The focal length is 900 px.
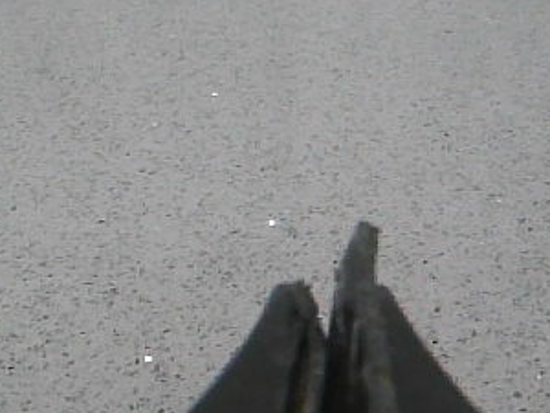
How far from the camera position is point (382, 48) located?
61.5 centimetres

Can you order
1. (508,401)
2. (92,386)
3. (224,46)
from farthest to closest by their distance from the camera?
1. (224,46)
2. (92,386)
3. (508,401)

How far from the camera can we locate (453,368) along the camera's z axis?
365mm

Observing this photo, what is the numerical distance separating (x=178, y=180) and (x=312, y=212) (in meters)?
0.08

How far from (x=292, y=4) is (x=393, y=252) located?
1.079ft

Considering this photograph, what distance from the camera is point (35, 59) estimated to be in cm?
62.9

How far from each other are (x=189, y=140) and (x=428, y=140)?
137mm

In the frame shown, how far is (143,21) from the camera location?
2.231 ft

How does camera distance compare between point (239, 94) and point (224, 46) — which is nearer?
point (239, 94)

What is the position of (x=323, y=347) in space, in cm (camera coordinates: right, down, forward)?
(0.6, 1.8, 11.5)

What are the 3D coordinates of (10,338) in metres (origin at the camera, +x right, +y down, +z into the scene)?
(-0.109, 0.054, 0.389)

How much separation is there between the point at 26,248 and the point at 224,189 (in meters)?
0.10

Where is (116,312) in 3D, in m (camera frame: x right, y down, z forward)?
(-0.068, 0.045, 0.398)

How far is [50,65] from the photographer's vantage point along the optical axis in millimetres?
622

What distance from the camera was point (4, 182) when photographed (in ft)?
1.62

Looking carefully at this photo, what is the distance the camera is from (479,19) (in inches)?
25.56

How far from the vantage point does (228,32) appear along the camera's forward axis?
655 mm

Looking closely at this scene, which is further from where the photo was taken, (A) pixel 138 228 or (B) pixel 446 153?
(B) pixel 446 153

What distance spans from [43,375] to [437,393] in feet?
0.99

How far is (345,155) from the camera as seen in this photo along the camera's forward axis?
1.625 ft

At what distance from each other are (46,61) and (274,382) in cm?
56.7

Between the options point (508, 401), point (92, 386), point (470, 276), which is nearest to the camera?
point (508, 401)

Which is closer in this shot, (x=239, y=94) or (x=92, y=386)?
(x=92, y=386)
